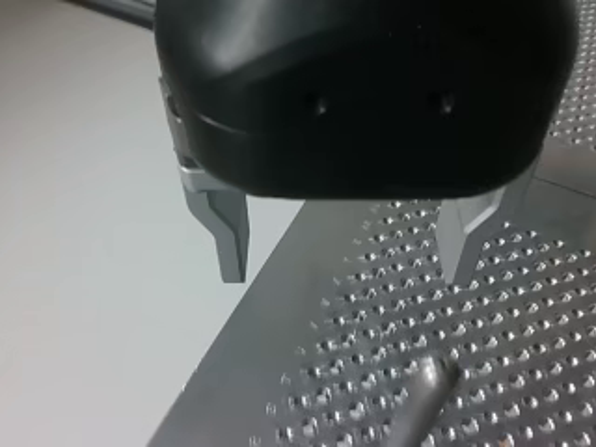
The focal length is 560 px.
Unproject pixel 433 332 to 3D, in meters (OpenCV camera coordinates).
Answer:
(0.085, 0.069, 0.353)

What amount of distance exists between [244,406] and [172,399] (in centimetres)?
4.1

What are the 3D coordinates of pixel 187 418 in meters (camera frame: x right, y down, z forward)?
(-0.059, 0.104, 0.301)

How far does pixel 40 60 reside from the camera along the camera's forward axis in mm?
565

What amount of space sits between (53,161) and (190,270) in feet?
0.536

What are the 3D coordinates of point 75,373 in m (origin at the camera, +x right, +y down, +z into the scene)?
(-0.126, 0.085, 0.320)

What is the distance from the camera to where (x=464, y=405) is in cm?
32.0

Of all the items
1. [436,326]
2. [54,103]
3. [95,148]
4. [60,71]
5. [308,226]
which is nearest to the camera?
[436,326]

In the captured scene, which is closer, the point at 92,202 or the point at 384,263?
the point at 384,263

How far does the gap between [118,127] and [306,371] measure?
0.950 ft

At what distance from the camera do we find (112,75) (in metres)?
0.560

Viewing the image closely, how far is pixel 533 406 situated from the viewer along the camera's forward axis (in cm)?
32.5

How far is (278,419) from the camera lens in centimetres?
30.4

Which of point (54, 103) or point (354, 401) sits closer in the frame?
point (354, 401)

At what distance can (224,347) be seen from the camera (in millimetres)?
333

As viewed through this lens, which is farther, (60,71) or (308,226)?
(60,71)

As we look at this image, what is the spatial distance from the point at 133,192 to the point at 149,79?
0.177m

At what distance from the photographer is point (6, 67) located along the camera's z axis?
21.67 inches

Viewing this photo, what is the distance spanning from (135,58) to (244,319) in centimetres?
35.7

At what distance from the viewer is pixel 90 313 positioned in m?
0.350

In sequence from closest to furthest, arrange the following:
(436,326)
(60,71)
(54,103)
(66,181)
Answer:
(436,326)
(66,181)
(54,103)
(60,71)

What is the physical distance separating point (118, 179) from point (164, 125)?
84mm

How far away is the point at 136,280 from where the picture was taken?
372 mm
